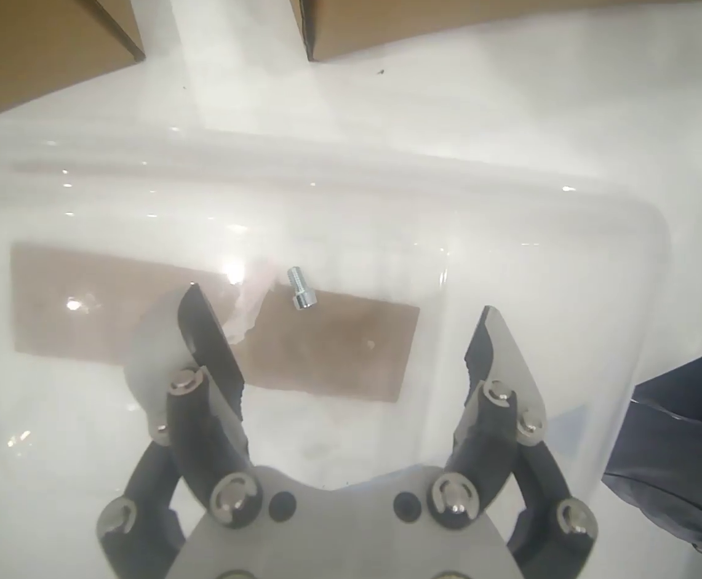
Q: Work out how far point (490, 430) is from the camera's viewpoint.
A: It's 2.8 inches away.
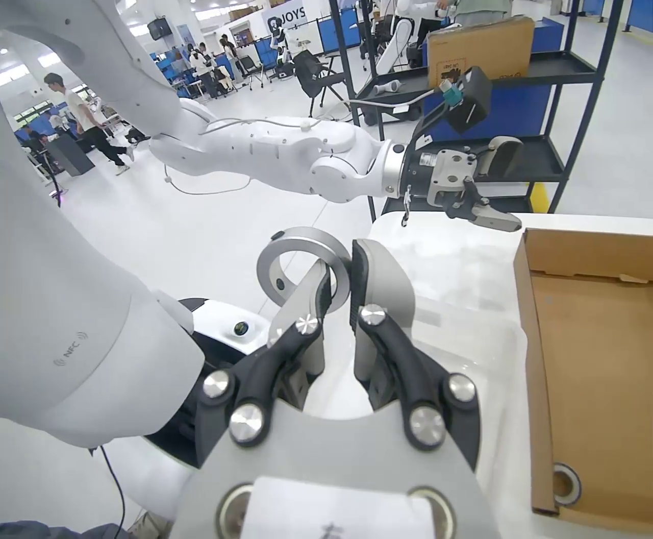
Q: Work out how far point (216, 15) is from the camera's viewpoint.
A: It's 169.4 inches away.
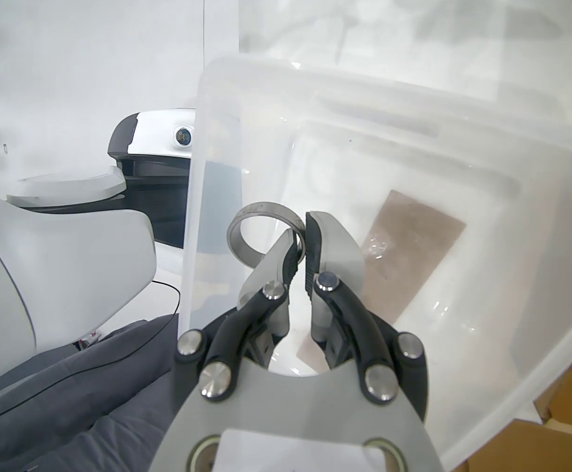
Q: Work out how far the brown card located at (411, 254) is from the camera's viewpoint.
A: It's 7.2 inches away.
